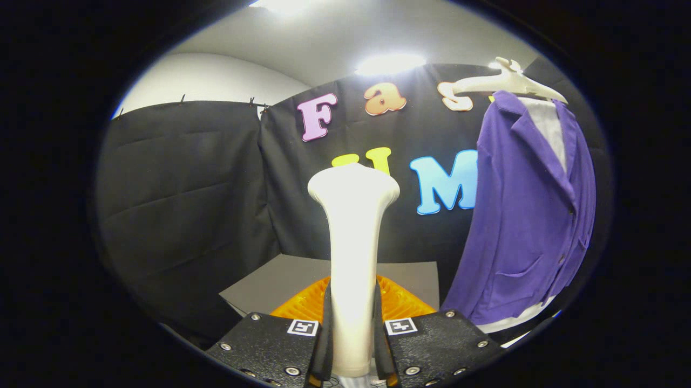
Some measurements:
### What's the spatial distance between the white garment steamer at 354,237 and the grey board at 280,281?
422 mm.

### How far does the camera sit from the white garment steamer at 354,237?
124 mm.

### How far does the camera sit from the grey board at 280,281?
421 mm.

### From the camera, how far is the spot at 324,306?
90 mm.

